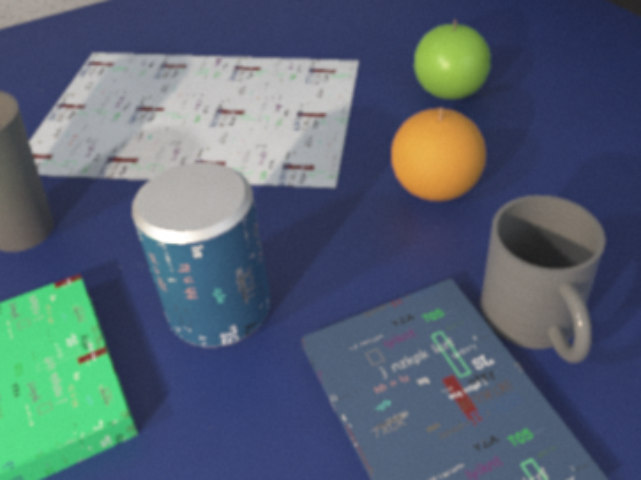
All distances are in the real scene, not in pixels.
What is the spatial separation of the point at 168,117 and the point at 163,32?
17.5 cm

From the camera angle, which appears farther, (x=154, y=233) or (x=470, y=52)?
(x=470, y=52)

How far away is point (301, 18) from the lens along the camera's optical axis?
824 mm

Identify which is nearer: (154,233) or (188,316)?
(154,233)

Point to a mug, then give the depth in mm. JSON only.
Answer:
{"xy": [535, 292], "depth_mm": 432}

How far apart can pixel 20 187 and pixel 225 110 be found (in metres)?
0.225

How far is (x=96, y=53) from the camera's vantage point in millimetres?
788

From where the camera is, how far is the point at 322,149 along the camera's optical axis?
0.642m

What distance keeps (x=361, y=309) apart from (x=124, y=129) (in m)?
0.321

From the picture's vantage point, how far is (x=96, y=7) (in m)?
0.869

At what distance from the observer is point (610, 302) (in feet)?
1.621

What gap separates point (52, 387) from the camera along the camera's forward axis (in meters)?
0.450

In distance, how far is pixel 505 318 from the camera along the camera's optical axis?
18.28 inches

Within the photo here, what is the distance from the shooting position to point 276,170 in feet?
2.048

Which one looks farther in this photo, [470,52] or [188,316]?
[470,52]

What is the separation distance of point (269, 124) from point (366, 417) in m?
0.338

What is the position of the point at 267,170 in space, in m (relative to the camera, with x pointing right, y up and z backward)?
(-0.047, 0.062, -0.625)

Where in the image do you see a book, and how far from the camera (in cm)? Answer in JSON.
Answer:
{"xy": [449, 427], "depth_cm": 42.0}

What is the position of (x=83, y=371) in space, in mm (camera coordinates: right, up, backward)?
(-150, -83, -457)
